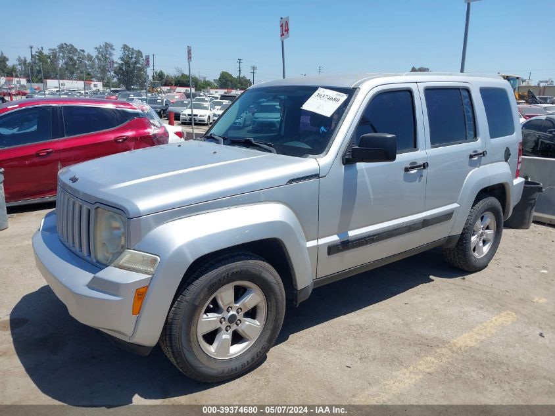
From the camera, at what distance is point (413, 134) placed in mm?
4081

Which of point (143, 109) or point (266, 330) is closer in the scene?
point (266, 330)

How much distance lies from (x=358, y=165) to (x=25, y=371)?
9.06ft

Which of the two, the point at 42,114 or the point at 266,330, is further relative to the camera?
the point at 42,114

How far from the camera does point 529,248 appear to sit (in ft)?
20.4

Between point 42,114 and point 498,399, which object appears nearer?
point 498,399

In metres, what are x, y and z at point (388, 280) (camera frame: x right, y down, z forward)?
(1.17, 0.77, 4.98)

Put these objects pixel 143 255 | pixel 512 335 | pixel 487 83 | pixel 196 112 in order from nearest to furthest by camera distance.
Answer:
pixel 143 255, pixel 512 335, pixel 487 83, pixel 196 112

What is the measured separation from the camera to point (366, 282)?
4.91m

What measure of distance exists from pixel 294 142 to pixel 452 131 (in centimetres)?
171

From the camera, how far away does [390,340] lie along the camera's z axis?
374cm

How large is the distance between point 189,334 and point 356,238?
1.51m

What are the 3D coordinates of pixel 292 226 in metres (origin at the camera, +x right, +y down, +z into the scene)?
(0.10, 0.12, 3.18)

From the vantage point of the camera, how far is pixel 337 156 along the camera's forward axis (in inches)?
136

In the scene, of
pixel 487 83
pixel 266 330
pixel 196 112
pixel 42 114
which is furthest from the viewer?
pixel 196 112

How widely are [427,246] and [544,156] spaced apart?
210 inches

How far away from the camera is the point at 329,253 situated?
11.5 ft

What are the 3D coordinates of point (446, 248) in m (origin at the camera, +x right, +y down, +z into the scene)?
(1.72, 0.41, 4.80)

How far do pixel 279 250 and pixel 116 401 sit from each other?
1403mm

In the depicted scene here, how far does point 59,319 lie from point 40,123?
4164mm

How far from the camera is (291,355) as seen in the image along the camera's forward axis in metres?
3.50

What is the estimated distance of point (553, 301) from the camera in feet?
14.9

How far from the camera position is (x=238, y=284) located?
9.93ft
